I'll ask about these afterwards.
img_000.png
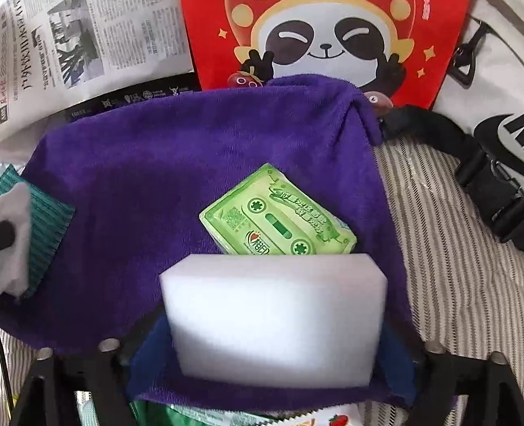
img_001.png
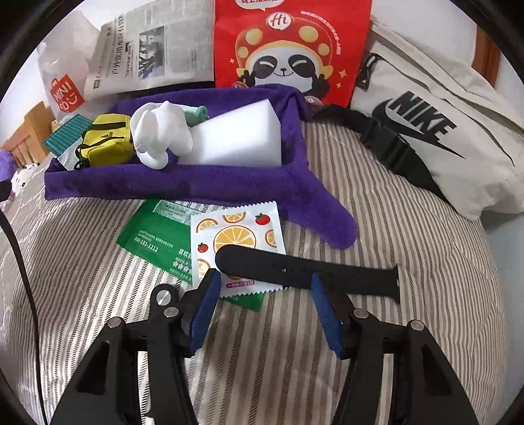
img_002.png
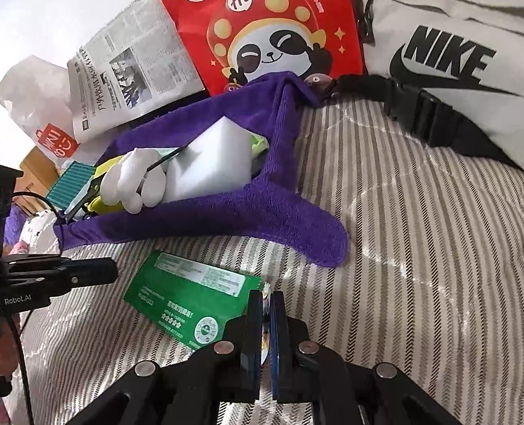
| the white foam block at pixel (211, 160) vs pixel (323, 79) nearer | the white foam block at pixel (211, 160) |
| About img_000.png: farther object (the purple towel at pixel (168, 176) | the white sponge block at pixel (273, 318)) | the purple towel |
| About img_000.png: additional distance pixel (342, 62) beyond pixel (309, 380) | 9.2 cm |
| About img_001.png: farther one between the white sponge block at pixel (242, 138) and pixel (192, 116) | pixel (192, 116) |
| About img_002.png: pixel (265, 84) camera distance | 28.5 cm |
